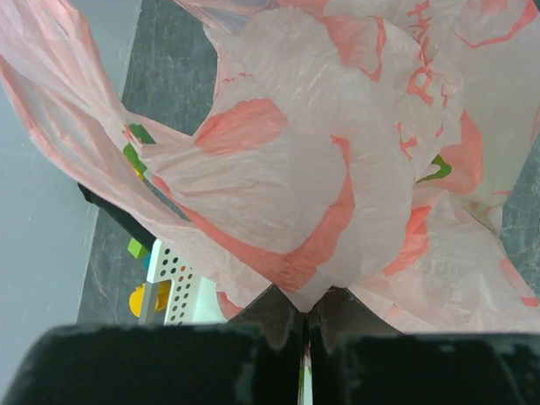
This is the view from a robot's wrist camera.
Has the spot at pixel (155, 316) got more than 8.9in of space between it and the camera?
yep
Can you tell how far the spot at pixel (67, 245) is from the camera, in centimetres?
about 65.2cm
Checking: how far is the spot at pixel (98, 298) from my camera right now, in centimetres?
about 67.8cm
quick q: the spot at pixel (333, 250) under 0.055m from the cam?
nope
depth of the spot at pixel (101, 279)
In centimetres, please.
about 67.1cm
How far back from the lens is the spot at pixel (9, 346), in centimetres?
about 63.9cm
